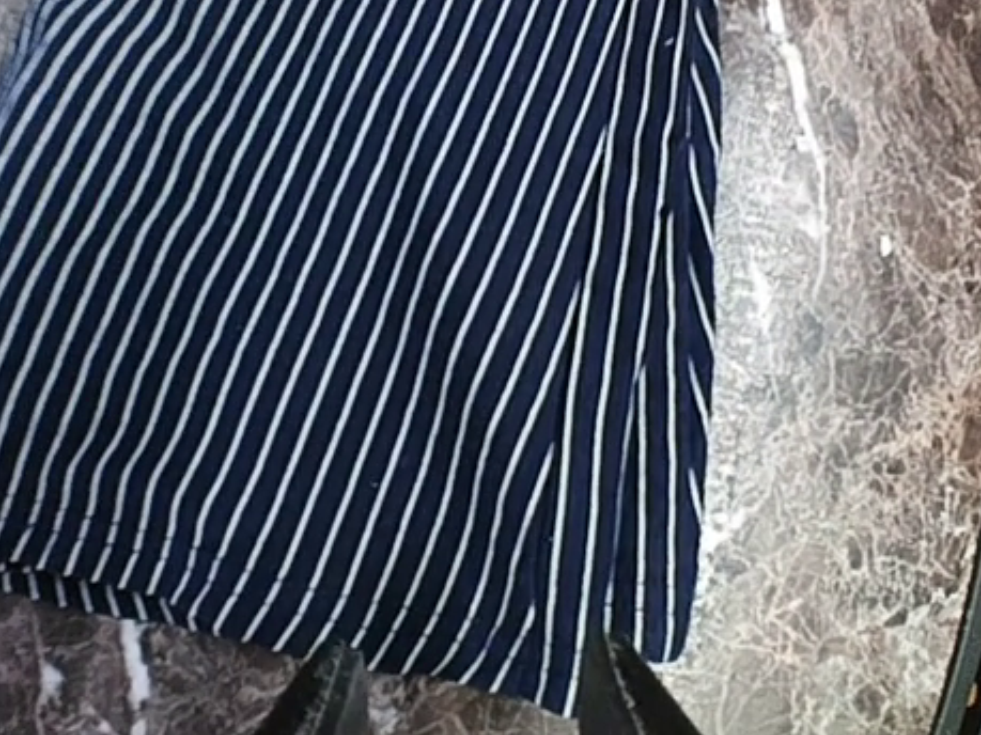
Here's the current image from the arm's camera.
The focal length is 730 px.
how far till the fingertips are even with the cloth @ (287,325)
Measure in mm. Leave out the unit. 73
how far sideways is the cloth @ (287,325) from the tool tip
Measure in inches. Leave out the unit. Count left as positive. 1.5
